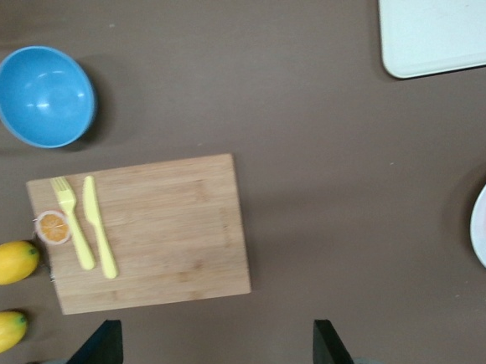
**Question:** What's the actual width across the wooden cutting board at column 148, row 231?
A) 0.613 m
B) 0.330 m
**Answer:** B)

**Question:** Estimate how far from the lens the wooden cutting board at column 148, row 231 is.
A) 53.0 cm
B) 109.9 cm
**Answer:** A)

